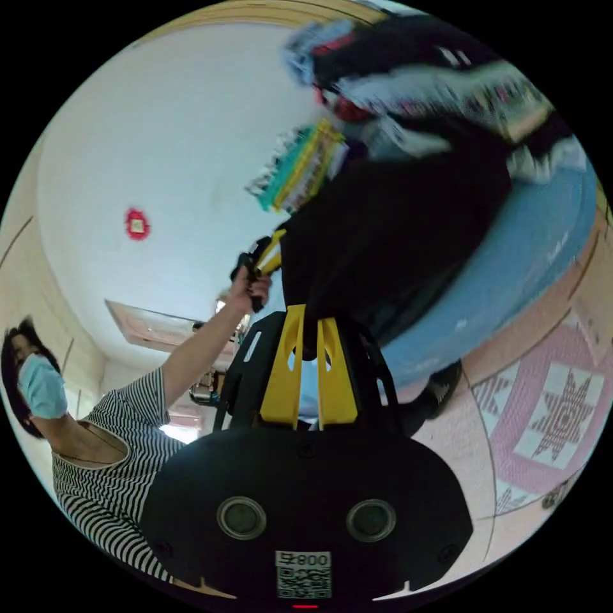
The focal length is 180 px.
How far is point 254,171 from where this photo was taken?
2.885ft

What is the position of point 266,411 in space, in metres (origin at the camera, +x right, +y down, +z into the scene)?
(-0.016, 0.037, 0.061)

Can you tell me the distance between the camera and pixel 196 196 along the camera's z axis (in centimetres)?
90.2

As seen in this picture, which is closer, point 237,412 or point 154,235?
point 237,412

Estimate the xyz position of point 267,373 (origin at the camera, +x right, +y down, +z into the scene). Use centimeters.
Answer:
(-1.8, 2.7, 7.5)

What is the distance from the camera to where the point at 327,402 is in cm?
6.5

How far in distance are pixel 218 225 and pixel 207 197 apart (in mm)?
221

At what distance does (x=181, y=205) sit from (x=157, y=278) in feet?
2.446

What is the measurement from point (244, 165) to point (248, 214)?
1.131ft

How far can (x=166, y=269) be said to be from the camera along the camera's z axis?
1.239 meters

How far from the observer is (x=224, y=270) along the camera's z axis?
4.633 ft

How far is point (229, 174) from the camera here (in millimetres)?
856

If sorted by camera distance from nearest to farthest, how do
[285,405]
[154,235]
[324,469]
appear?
1. [324,469]
2. [285,405]
3. [154,235]

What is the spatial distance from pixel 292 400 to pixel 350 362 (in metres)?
0.032

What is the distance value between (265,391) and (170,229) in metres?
1.505

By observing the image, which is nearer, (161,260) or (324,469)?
(324,469)

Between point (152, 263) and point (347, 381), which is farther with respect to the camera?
point (152, 263)

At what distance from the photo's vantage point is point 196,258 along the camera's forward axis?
1253mm

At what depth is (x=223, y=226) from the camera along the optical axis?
1121mm

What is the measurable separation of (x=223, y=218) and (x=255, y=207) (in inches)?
9.21

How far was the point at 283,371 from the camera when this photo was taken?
76 millimetres

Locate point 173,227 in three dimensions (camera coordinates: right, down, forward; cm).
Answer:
(-98.5, -61.3, 100.1)

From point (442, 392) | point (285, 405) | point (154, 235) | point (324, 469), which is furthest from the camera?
point (154, 235)
